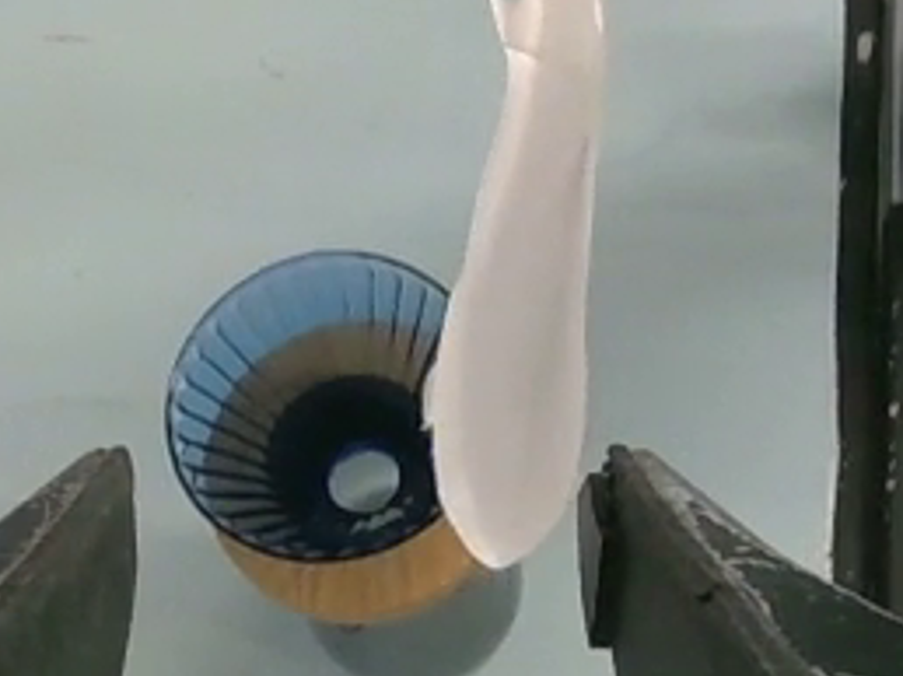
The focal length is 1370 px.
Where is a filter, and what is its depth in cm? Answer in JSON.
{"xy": [295, 390], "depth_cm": 44.4}
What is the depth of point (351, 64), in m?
0.684
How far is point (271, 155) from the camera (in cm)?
66.6
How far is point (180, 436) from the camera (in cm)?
39.7
